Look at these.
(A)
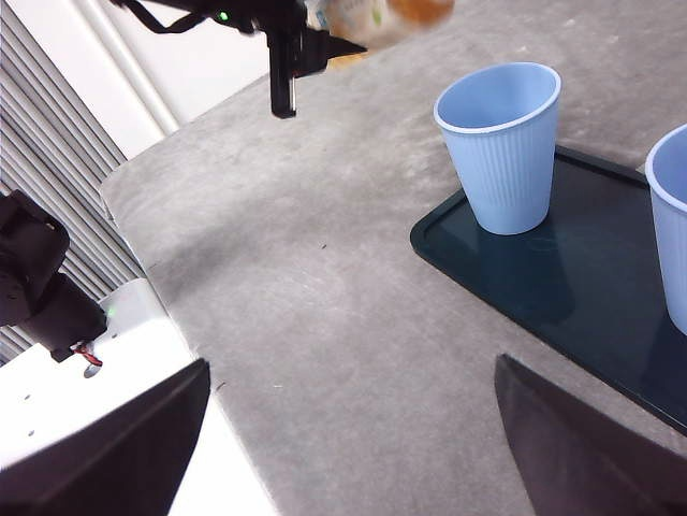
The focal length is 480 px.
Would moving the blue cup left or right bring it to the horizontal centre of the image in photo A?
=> left
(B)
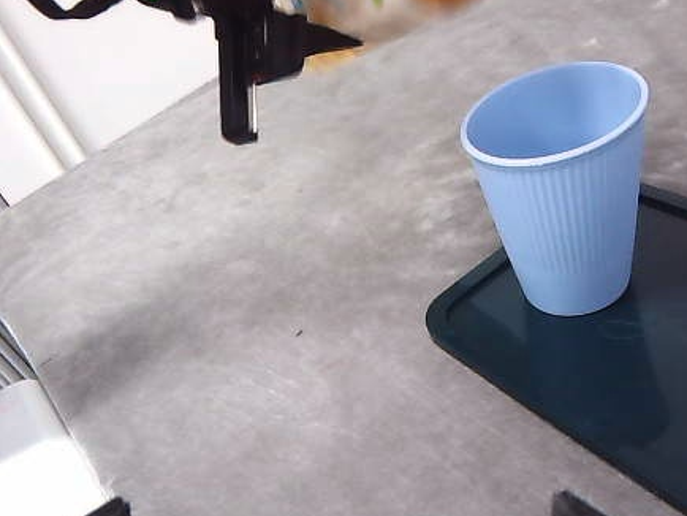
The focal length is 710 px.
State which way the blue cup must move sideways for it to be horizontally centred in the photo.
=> left
